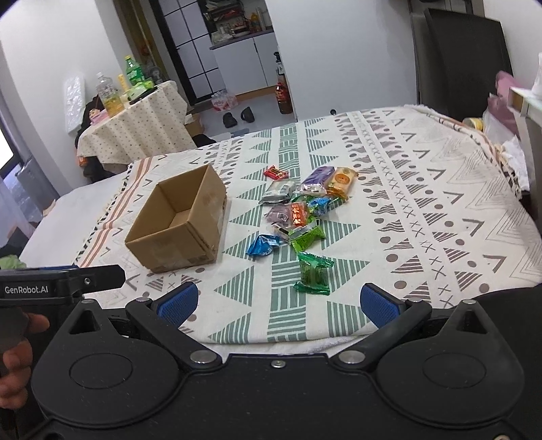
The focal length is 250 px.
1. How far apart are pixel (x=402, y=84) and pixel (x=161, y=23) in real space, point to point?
10.1 ft
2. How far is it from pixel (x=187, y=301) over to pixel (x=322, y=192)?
1.2 ft
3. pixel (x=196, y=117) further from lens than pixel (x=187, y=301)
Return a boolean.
True
